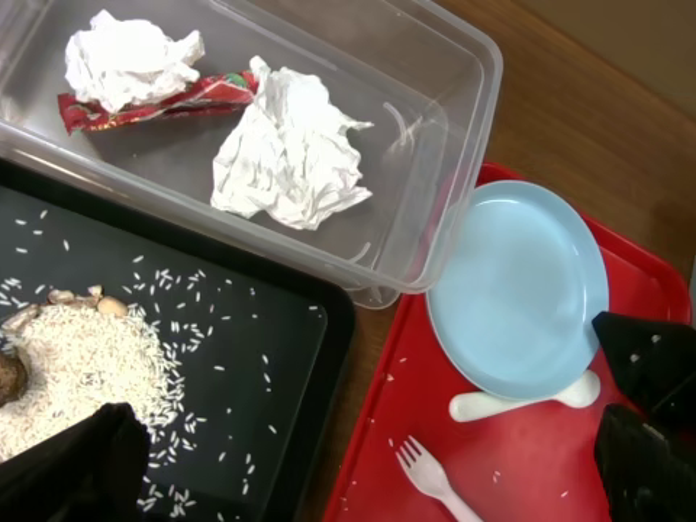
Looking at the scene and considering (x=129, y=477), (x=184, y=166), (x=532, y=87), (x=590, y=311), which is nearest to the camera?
(x=129, y=477)

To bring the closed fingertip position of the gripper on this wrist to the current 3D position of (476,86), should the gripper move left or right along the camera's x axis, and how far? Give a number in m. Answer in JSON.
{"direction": "right", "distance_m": 0.086}

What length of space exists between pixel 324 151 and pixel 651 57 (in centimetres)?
37.1

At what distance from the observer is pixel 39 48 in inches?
12.93

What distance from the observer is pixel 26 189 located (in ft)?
1.010

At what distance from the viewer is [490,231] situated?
0.405 meters

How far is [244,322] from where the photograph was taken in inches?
13.36

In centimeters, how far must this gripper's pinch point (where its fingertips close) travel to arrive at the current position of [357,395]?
26.9

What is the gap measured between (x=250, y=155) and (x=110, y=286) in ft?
0.421

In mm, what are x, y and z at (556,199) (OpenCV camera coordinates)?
(187, -55, 413)

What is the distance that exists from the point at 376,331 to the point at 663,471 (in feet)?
0.981

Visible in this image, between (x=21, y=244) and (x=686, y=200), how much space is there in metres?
0.612

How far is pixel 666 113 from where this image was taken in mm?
503

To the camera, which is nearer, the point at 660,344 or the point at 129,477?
the point at 129,477

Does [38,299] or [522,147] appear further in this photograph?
[522,147]

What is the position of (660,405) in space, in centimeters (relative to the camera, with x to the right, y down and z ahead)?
(20.9, 9.6, 30.1)

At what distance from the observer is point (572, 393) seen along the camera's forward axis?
15.81 inches

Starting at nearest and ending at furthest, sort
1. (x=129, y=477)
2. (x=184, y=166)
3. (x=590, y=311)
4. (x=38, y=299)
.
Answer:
1. (x=129, y=477)
2. (x=38, y=299)
3. (x=184, y=166)
4. (x=590, y=311)

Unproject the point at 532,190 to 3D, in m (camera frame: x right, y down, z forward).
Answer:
(0.164, -0.062, 0.409)

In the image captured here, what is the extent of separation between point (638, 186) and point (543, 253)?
15.6 centimetres

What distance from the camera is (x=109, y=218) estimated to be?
0.319 metres

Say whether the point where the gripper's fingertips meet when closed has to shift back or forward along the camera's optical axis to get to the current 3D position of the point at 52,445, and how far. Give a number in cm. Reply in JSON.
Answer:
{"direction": "back", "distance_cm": 2.0}

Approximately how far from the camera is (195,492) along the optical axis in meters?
0.315

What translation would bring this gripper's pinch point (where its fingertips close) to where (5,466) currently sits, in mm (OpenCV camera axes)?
(-53, -4, -25)

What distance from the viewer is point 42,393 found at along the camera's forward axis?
29.4 centimetres

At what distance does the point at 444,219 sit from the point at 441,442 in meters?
0.188
